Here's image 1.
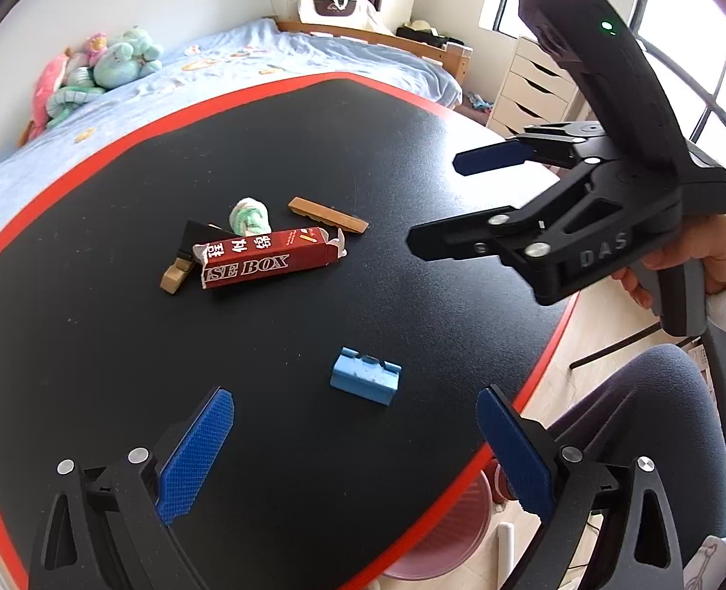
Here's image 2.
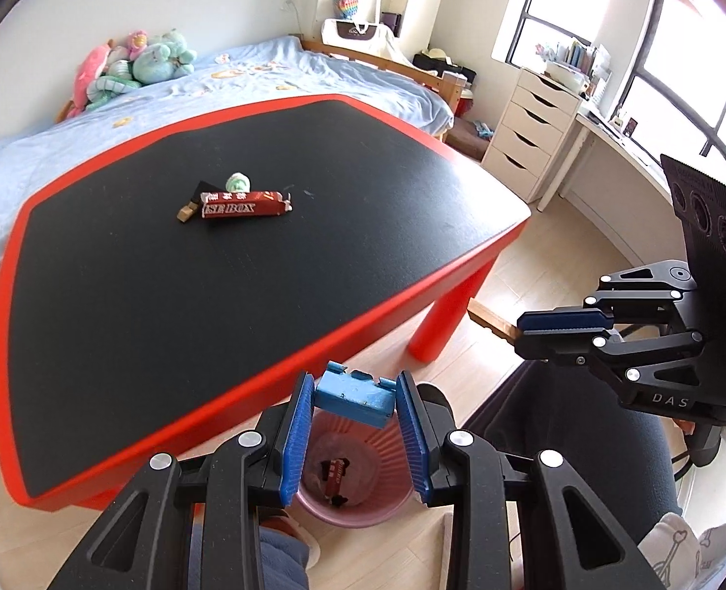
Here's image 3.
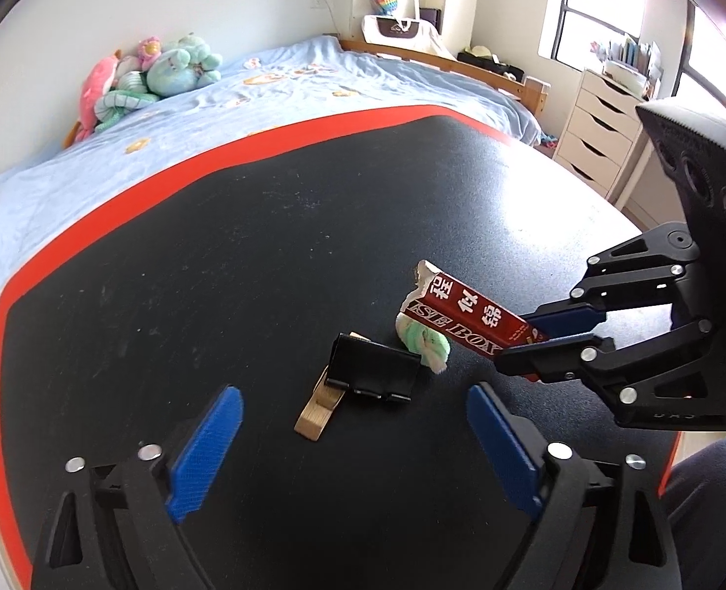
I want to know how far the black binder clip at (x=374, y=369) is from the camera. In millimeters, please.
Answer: 134 millimeters
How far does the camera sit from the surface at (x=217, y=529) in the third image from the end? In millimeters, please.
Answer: 98 millimeters
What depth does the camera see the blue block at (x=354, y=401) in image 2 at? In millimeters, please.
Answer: 113 millimeters
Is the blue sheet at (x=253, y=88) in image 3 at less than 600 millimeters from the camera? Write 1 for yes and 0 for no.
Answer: 0
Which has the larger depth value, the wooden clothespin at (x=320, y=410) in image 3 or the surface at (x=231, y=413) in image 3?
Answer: the wooden clothespin at (x=320, y=410) in image 3
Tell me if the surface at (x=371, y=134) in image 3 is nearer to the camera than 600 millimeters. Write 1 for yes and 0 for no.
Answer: 1
